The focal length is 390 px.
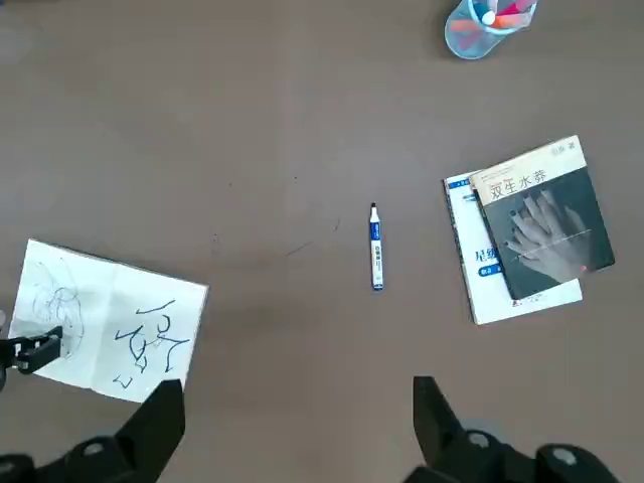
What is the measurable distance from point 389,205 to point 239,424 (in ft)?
1.41

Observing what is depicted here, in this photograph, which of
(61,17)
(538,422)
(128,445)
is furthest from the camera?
(538,422)

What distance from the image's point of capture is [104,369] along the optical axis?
615 mm

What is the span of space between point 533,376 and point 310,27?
25.93 inches

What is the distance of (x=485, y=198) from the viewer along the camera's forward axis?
1.920 ft

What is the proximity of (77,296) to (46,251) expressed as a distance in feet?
0.28

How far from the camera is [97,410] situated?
632 mm

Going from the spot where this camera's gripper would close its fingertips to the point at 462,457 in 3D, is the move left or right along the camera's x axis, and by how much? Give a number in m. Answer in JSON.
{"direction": "right", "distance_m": 0.040}

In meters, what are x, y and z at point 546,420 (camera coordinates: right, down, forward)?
(0.370, 0.293, 0.639)

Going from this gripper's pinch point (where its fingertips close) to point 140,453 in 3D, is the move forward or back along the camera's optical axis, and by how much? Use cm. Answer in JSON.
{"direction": "back", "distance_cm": 4.8}

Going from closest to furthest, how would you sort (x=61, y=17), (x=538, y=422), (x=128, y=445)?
(x=128, y=445)
(x=61, y=17)
(x=538, y=422)

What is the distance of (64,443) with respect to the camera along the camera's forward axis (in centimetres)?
63.6

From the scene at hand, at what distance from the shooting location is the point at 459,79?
0.60 meters

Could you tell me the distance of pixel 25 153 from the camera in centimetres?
59.9

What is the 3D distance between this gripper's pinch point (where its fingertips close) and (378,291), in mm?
476

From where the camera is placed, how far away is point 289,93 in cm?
59.6

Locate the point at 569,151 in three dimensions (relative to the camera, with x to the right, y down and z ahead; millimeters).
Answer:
(367, -137, 577)

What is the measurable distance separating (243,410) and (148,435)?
22.56 inches

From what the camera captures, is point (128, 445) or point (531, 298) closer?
point (128, 445)

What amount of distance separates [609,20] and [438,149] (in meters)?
0.32

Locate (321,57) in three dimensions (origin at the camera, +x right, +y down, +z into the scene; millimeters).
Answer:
(-3, -283, 592)

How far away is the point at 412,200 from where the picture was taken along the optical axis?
0.61 meters

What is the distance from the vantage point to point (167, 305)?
610 mm

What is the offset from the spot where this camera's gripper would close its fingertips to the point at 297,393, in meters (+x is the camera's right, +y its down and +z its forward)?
(-0.034, 0.191, 0.477)

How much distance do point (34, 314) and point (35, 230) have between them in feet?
0.44

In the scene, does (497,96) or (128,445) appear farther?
(497,96)
